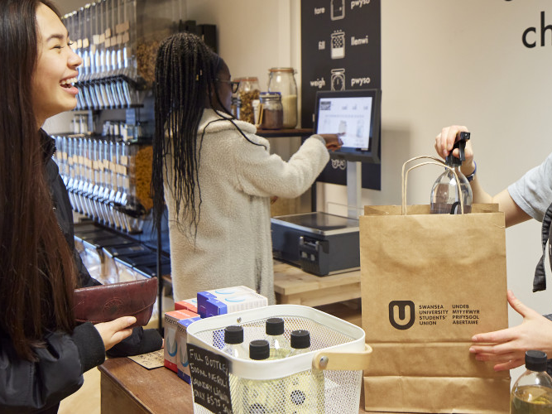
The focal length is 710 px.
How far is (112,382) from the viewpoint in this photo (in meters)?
1.71

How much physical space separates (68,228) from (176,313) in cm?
31

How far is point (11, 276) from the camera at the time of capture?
1.22m

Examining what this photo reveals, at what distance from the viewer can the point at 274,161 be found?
2.79 m

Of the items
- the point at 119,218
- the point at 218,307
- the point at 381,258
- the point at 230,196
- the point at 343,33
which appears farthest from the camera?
the point at 119,218

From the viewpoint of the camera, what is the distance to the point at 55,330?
1.35 meters

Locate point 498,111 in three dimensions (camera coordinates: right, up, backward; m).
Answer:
(0.93, 0.40, -2.95)

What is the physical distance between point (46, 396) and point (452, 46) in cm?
249

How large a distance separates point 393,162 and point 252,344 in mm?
2556

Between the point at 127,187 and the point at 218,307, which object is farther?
the point at 127,187

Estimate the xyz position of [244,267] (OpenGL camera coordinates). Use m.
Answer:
(-0.13, -0.25, -2.90)

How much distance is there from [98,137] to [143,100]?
85 centimetres

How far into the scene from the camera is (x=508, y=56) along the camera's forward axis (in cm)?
289

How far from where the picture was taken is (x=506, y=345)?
3.95 ft

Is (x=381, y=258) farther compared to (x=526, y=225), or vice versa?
(x=526, y=225)

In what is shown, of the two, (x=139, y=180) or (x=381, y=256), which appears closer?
(x=381, y=256)

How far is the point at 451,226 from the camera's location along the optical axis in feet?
3.94

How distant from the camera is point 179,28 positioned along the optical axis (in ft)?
14.5

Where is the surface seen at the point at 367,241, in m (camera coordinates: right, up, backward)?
(0.16, -0.06, -1.23)

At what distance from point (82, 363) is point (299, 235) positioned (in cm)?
200

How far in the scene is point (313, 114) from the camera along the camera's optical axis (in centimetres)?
410

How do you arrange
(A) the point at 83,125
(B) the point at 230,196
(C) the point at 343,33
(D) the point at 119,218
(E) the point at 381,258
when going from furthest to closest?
(A) the point at 83,125 > (D) the point at 119,218 > (C) the point at 343,33 > (B) the point at 230,196 > (E) the point at 381,258

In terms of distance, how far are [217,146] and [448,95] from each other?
1.14 m
